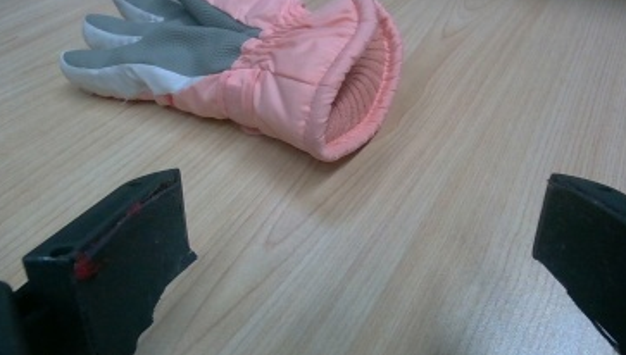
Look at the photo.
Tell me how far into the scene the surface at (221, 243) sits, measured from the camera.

15.2 centimetres.

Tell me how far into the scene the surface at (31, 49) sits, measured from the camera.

27.8 centimetres.

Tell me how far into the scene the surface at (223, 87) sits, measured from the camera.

18.0 centimetres.

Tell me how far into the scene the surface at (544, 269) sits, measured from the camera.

13.3 centimetres.

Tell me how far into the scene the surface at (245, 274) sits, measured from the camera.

14.2 centimetres.

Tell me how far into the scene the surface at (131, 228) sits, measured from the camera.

7.2 centimetres.

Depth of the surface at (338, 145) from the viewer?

16.4 centimetres.

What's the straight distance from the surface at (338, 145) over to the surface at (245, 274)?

6.6 centimetres.

